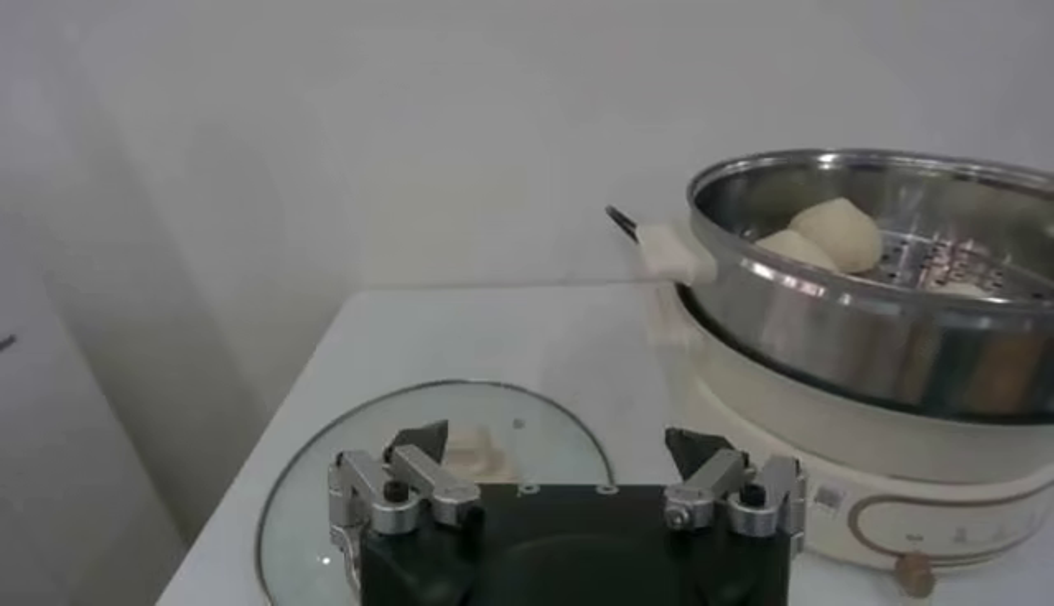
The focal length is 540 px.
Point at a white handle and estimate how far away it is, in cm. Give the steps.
Pixel: (679, 259)
Endpoints: (641, 254), (710, 254)
Apparent size = 710 − 641 = 69 px
Actual size ≈ 4.9 cm
Depth = focal length × actual size / apparent size = 540 × 4.9 / 69 = 38.3 cm
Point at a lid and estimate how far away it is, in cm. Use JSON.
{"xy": [521, 440], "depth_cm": 50.0}
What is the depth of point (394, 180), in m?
0.681
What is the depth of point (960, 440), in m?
0.315
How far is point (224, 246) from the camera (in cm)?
72.2
